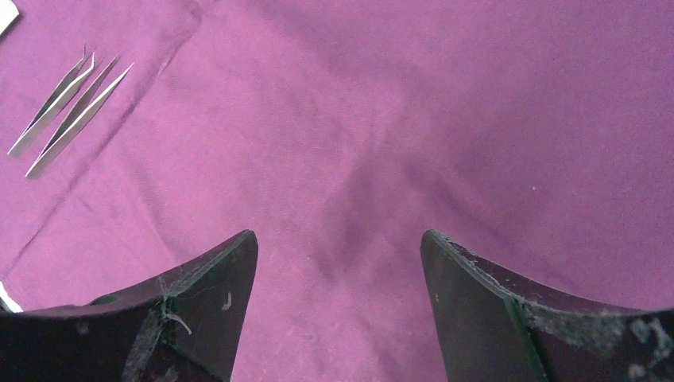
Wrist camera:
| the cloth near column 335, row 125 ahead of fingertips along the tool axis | 11.2 cm |
